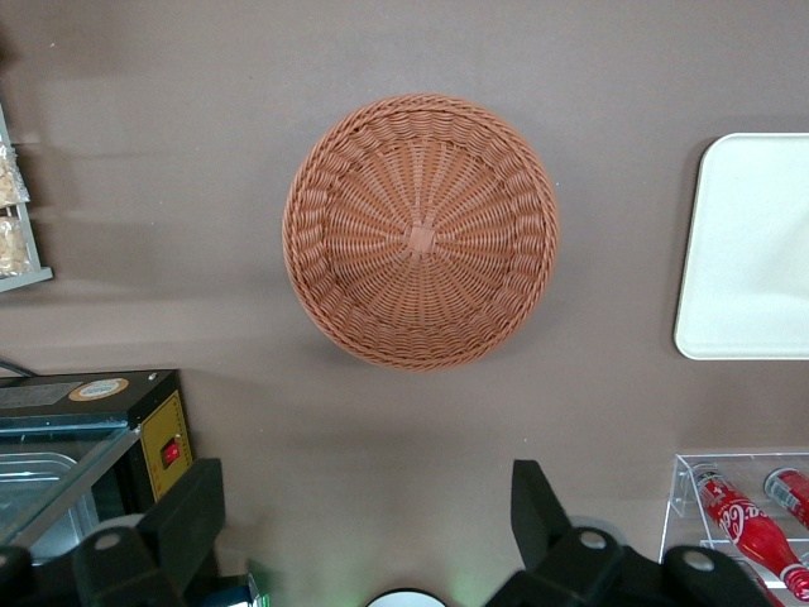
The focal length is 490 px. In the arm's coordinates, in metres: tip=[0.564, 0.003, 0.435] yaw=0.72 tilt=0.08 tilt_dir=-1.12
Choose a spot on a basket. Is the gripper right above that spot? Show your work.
Basket: pixel (422, 221)
Where the gripper would land: (403, 267)
Offset right in the image ≈ 0.023 m
Offset up in the image ≈ 0.053 m
Image right, in the arm's axes = (cos(yaw), sin(yaw)) = (cos(0.72), sin(0.72)) = (0.752, 0.659)
Image up, in the arm's axes = (-sin(yaw), cos(yaw)) = (-0.659, 0.752)
Move = offset right × image right + offset up × image up = 0.023 × (0.752, 0.659) + 0.053 × (-0.659, 0.752) = (-0.018, 0.055) m
Goal = tip + move = (0.564, 0.003) + (-0.018, 0.055) = (0.546, 0.058) m
Distance to move = √((-0.018)² + 0.055²) = 0.058 m
Lined up (within 0.02 m)? 0.058 ≥ 0.02, so no
